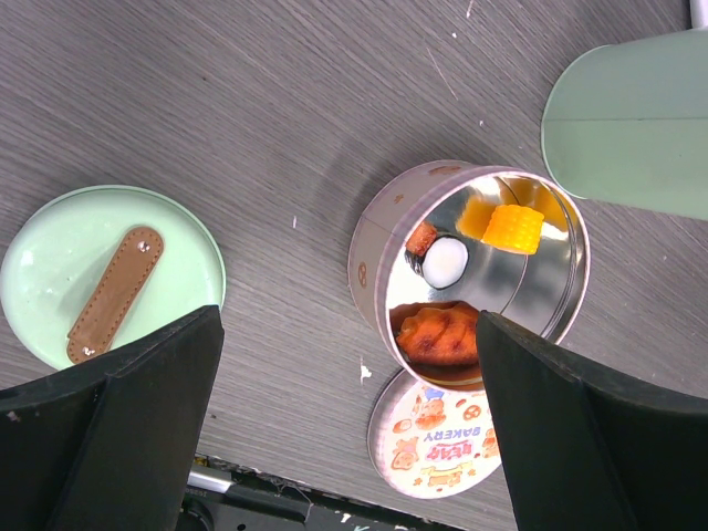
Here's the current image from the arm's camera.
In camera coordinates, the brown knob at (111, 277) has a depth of 21 centimetres.
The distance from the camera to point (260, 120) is 24 centimetres.
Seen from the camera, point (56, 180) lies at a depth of 22 centimetres.
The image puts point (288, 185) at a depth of 26 centimetres.
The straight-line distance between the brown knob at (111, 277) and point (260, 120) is 11 centimetres.
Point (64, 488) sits 7 centimetres from the camera.
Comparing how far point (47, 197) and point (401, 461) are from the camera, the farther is point (401, 461).
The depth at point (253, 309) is 27 centimetres.
